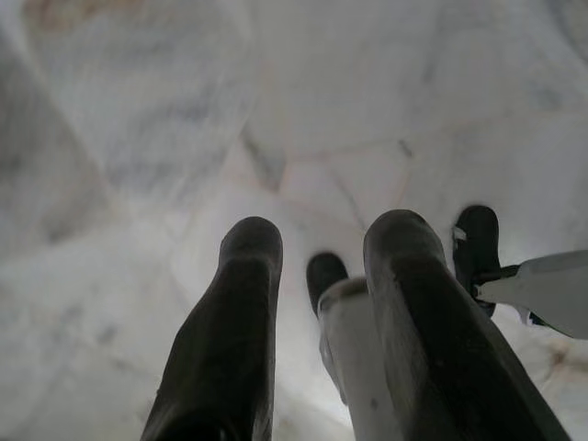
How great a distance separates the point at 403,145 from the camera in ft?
1.962

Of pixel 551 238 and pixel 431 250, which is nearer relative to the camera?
pixel 431 250

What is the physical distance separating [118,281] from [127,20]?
1.353ft

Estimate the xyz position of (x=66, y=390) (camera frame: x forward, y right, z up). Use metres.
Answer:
(0.615, -0.385, -0.288)

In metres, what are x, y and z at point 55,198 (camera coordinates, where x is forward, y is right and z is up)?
(0.591, -0.388, 0.032)

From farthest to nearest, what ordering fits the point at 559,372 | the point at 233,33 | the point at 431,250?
1. the point at 559,372
2. the point at 233,33
3. the point at 431,250

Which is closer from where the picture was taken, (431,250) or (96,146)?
(431,250)

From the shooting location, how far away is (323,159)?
1.958ft

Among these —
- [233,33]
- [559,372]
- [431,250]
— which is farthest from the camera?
[559,372]

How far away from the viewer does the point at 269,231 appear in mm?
106

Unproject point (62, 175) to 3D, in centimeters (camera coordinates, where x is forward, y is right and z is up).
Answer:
(58.8, -37.4, 6.8)

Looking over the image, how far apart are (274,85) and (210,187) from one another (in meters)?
0.190

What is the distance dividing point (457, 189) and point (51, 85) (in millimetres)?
666

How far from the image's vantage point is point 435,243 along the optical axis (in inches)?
3.61

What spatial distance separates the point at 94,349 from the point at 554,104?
2.805 ft

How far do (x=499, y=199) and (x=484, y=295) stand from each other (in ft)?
0.680

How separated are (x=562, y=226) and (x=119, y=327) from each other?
29.68 inches

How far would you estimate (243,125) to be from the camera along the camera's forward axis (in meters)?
0.590

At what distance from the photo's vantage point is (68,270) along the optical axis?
0.600 m

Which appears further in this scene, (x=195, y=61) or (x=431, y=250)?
(x=195, y=61)

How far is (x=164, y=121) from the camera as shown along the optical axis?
586mm

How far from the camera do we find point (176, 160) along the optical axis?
591 mm

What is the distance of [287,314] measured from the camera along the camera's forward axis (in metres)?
0.614
